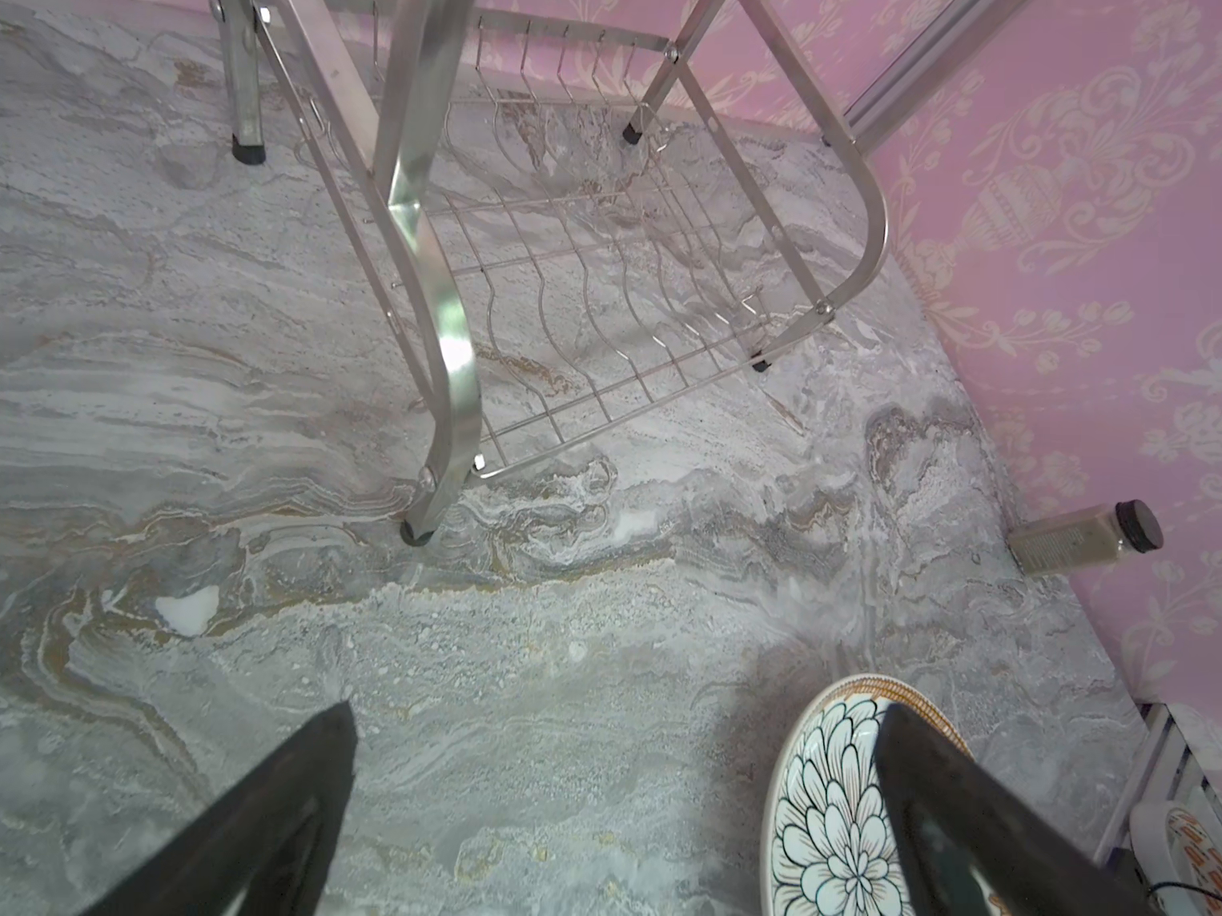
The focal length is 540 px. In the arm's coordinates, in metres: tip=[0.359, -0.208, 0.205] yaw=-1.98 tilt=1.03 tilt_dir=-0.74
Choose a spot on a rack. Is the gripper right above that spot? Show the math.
Rack: at (585, 290)
Going straight down, the gripper lands at: (404, 731)
Gap right in the picture ≈ 0.082 m
Gap up in the picture ≈ 0.269 m
Picture right, in the arm's axes = (cos(yaw), sin(yaw)) = (cos(-1.98), sin(-1.98)) = (-0.398, -0.917)
Picture up, in the arm's axes = (-sin(yaw), cos(yaw)) = (0.917, -0.398)
Move = gap right × picture right + gap up × picture up = 0.082 × (-0.398, -0.917) + 0.269 × (0.917, -0.398) = (0.214, -0.182) m
Goal = tip + move = (0.359, -0.208) + (0.214, -0.182) = (0.573, -0.390) m
Distance to move = √(0.214² + (-0.182)²) = 0.281 m
Lined up (within 0.02 m)? 0.281 ≥ 0.02, so no
